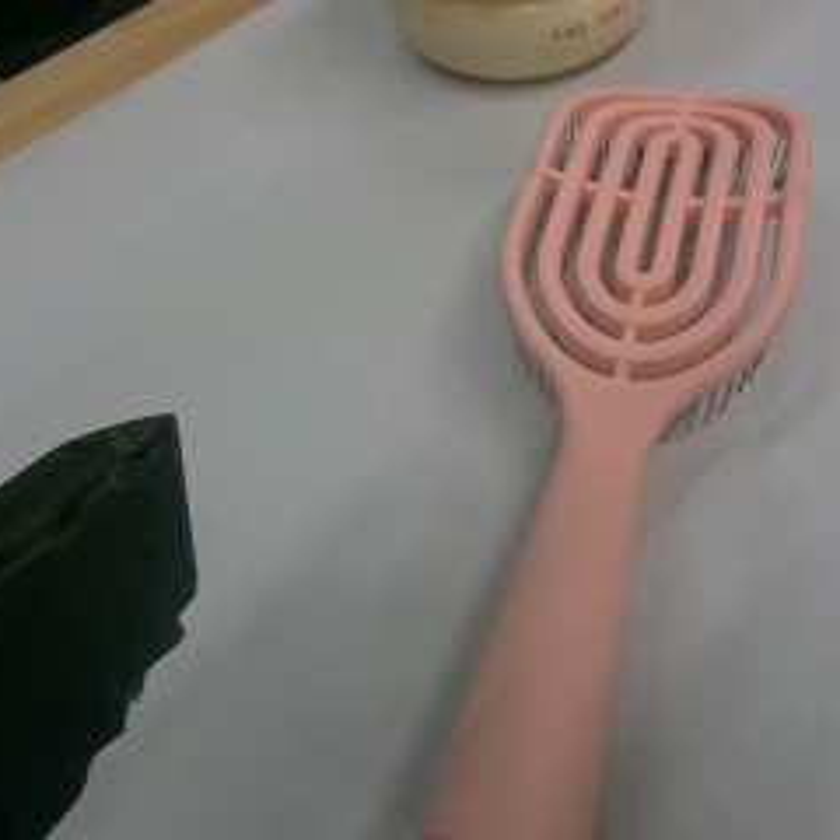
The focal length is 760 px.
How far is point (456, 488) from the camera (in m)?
0.196
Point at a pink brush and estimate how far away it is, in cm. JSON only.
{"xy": [656, 225], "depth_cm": 19.9}
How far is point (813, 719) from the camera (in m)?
0.156
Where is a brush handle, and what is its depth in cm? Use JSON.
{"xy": [523, 771], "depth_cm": 12.4}
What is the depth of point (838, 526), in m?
0.178
